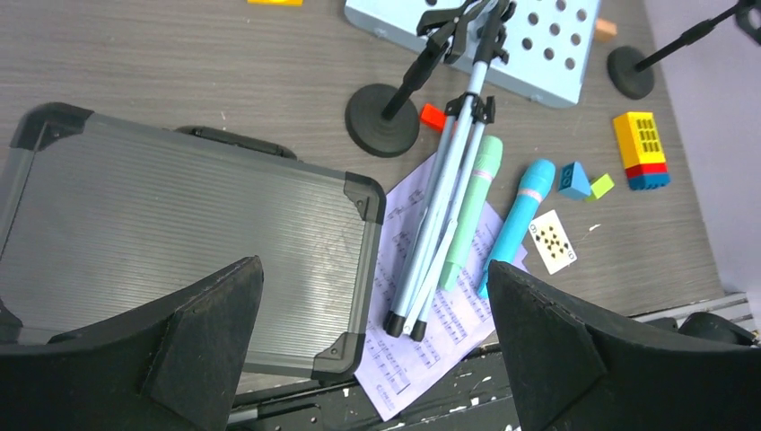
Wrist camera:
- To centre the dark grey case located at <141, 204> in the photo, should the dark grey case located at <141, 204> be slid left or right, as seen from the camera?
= right
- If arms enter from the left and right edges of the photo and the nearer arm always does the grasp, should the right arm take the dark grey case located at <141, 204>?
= no
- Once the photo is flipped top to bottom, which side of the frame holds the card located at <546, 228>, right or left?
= right
